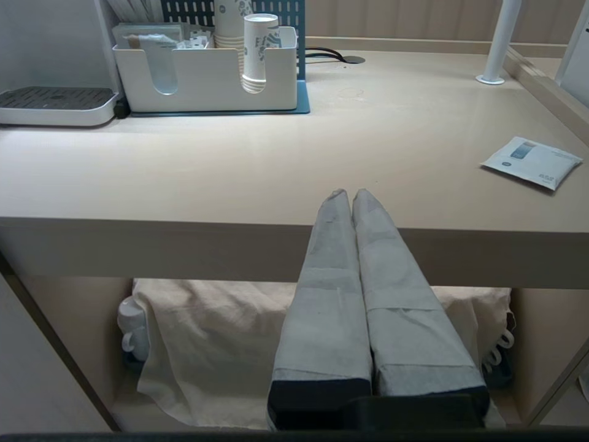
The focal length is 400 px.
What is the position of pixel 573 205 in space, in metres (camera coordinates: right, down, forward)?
(0.343, -0.019, 0.471)

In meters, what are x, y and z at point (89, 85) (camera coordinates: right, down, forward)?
(-0.349, -0.231, 0.700)

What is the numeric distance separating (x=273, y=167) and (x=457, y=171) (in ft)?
0.82

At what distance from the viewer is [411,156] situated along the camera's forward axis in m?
0.57

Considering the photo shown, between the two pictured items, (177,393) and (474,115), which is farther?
(177,393)

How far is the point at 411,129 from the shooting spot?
63.4cm

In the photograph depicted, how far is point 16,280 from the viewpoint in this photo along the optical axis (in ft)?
1.82

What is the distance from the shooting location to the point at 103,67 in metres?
0.68

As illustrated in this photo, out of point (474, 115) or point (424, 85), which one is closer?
point (474, 115)

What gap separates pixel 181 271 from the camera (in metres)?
0.51

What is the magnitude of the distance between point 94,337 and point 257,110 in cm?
49.6

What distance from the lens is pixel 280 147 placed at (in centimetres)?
59.2

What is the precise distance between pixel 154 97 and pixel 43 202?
259 mm

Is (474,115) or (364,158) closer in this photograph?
(364,158)

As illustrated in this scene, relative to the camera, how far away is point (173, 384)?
2.642 ft

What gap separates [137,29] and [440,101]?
52.5 cm

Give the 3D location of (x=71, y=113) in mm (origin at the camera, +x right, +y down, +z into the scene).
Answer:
(-344, -165, 634)

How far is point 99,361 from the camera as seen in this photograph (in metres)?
0.75

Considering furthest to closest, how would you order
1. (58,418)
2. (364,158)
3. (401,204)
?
1. (58,418)
2. (364,158)
3. (401,204)

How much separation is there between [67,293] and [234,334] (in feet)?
0.96

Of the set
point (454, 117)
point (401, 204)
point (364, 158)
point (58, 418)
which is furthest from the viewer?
point (58, 418)

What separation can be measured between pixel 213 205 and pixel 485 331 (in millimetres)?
569

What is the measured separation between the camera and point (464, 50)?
3.146 ft
